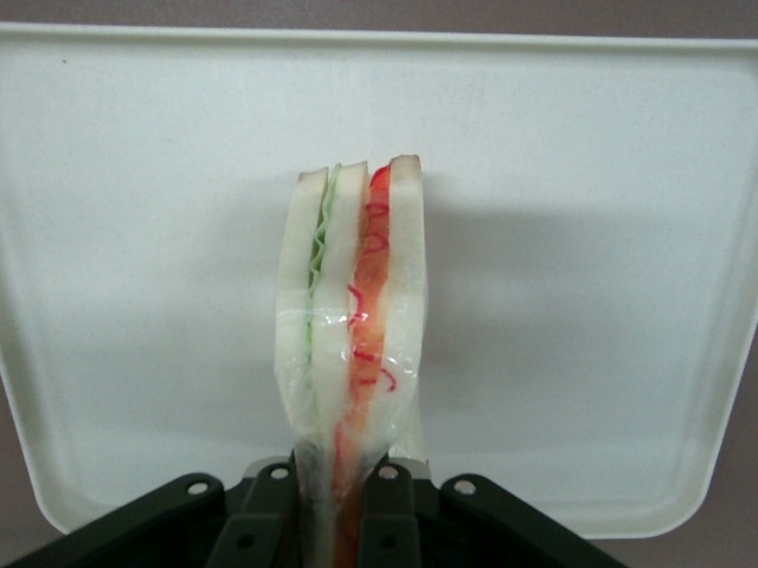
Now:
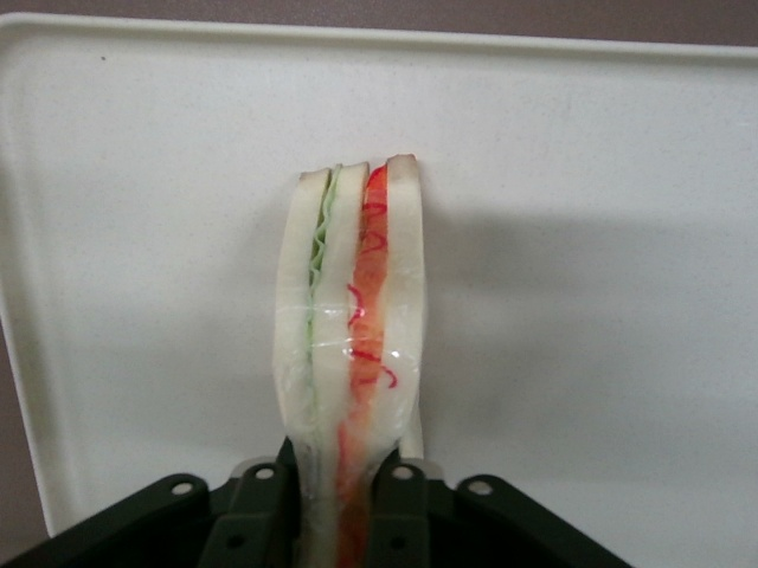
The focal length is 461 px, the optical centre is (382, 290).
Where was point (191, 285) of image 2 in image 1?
[169, 281]
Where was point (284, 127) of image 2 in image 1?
[249, 123]
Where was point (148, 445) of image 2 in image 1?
[138, 439]
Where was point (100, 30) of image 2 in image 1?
[61, 36]
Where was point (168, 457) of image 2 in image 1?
[159, 449]
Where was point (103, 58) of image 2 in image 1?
[64, 61]
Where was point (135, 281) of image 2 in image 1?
[114, 280]
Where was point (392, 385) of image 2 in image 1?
moved
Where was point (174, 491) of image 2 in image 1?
on the gripper
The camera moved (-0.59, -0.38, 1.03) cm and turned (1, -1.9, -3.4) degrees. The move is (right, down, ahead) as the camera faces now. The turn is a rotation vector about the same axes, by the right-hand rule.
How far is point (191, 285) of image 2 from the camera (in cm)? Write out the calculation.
Same point in image 1: (169, 281)
Lens distortion: small
With the camera's turn undone = (169, 281) rotated by (-1, 1.9, 3.4) degrees = (188, 277)
Parallax in y = 277 - 285 = -8 px, too small to triangulate
Estimated depth ≈ 20.2 cm
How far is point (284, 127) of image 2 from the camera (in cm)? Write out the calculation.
Same point in image 1: (249, 123)
Lens distortion: small
With the camera's turn undone = (249, 123) rotated by (-1, 1.9, 3.4) degrees = (276, 126)
Parallax in x = 276 - 284 = -8 px, too small to triangulate
Estimated depth ≈ 18.0 cm
